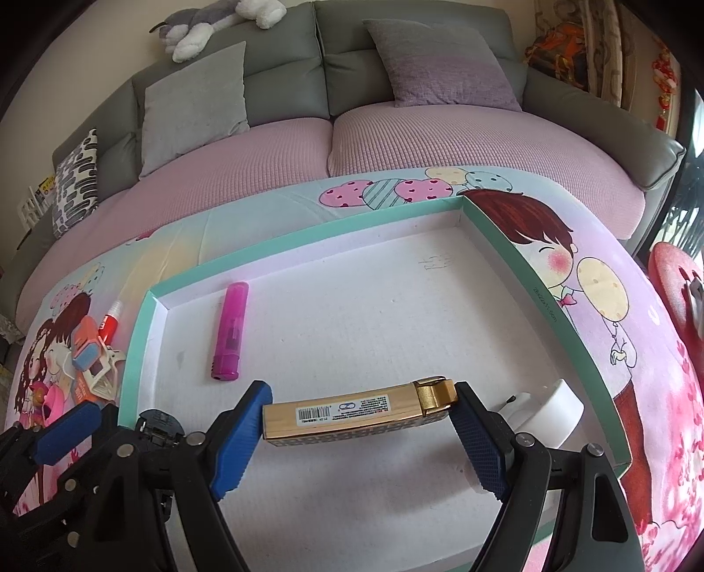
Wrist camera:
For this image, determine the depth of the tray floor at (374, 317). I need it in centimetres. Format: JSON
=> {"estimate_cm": 17.6}
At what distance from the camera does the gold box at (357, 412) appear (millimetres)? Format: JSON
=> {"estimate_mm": 100}
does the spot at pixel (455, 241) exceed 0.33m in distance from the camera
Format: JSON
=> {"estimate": false}
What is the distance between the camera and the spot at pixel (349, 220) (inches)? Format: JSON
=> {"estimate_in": 7.8}
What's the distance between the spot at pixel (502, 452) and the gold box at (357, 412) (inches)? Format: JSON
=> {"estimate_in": 2.2}
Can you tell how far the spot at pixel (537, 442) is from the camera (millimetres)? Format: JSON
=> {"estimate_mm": 67}
